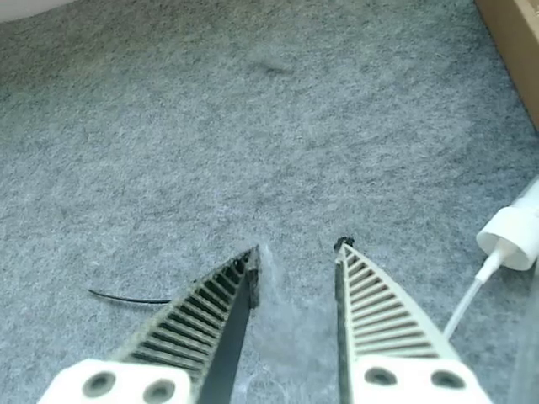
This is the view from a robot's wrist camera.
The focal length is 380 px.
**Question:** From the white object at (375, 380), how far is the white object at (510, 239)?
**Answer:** Approx. 4.4 in.

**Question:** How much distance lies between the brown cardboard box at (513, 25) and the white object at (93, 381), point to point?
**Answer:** Approx. 9.1 in.

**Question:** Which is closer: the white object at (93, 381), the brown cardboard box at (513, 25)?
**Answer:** The white object.

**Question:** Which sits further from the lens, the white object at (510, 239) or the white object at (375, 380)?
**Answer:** The white object at (510, 239).

